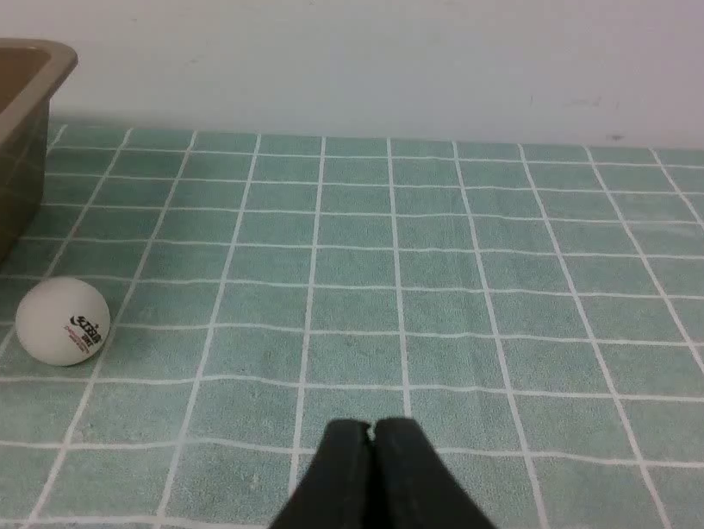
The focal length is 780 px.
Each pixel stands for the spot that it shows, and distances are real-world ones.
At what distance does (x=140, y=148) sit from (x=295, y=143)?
104mm

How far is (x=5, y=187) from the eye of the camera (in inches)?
15.00

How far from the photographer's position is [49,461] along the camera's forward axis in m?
0.299

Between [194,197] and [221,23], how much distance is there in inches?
5.06

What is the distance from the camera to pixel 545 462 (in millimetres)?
314

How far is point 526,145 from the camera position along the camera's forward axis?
0.549 meters

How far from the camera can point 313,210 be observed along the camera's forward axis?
1.509 feet

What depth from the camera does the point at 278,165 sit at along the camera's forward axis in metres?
0.506

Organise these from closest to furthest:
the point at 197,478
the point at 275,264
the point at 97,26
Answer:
the point at 197,478 < the point at 275,264 < the point at 97,26

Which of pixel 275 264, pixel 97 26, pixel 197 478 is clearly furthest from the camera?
pixel 97 26

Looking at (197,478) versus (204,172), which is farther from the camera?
(204,172)

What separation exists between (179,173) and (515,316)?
23.1cm

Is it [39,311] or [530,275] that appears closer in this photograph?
[39,311]

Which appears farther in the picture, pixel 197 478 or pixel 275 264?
pixel 275 264

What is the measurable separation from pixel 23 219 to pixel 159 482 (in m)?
0.197

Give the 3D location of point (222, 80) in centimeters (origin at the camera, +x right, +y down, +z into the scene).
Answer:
(-8.9, -12.7, 53.9)

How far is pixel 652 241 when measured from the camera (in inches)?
17.83

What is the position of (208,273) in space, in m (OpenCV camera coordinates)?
(-0.074, 0.005, 0.404)

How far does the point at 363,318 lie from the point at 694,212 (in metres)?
0.232

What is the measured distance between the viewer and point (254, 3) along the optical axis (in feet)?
1.661

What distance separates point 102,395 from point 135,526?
0.070 meters

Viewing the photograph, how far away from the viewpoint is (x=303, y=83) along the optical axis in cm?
53.8

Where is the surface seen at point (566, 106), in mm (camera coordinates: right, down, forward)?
(148, -109, 544)
